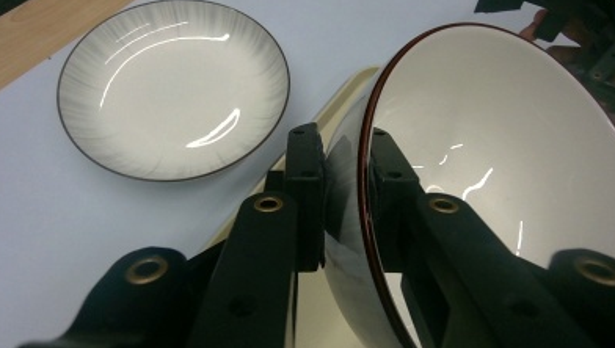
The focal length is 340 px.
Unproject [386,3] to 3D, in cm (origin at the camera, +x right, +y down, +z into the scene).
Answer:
(8.9, -19.1, 37.8)

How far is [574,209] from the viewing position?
0.12 meters

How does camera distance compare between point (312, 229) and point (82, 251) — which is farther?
point (82, 251)

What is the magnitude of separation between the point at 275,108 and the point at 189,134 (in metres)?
0.08

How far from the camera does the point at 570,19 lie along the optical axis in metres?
0.26

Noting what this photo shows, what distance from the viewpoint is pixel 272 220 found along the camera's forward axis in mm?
66

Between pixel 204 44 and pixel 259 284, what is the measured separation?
31.6 centimetres

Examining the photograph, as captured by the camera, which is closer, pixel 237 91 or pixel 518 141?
pixel 518 141

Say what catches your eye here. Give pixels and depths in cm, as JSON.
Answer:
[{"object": "bowl", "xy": [512, 152], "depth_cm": 12.8}]

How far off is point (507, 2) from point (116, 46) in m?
0.34

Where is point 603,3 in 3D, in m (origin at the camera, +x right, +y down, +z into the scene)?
(0.218, -0.125, 0.245)

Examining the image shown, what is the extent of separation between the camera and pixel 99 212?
0.858ft

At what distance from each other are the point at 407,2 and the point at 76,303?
420 mm

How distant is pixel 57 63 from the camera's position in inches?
12.22

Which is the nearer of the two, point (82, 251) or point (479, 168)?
point (479, 168)

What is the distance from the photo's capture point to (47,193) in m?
0.26

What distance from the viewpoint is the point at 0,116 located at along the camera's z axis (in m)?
0.29

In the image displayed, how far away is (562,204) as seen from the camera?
122 mm
